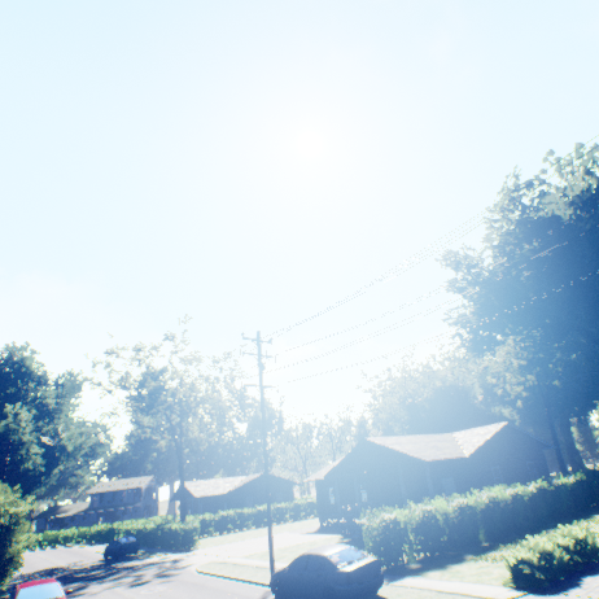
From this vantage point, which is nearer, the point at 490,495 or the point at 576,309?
the point at 490,495

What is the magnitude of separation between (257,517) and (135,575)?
28526mm

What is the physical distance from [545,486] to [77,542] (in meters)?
70.5

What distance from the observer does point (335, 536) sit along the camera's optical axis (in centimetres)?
3301

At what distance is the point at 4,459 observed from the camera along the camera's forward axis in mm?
53179

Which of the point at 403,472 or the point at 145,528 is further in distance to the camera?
the point at 145,528

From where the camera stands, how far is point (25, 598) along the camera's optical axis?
1625cm

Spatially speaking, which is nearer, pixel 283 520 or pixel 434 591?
pixel 434 591

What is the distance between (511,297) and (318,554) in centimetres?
4224

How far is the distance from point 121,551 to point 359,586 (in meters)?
32.4

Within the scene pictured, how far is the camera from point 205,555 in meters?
31.9

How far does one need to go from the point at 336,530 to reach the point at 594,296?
32448 millimetres

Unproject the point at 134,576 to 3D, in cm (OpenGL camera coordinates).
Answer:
(-1024, -1740, -2668)

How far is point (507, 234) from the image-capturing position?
1799 inches

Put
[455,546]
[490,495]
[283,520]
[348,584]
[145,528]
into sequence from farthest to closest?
1. [283,520]
2. [145,528]
3. [490,495]
4. [455,546]
5. [348,584]

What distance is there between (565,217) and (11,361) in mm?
75659

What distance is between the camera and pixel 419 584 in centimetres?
1489

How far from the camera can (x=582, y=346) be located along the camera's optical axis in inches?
1851

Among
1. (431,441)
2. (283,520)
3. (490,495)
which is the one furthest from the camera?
(283,520)

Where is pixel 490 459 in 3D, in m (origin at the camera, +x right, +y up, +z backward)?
(14.63, -12.20, -30.67)

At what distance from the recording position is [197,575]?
79.1 ft

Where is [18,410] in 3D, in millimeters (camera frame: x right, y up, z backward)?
(-37960, -15185, -58943)

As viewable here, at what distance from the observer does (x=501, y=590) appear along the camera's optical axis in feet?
41.8
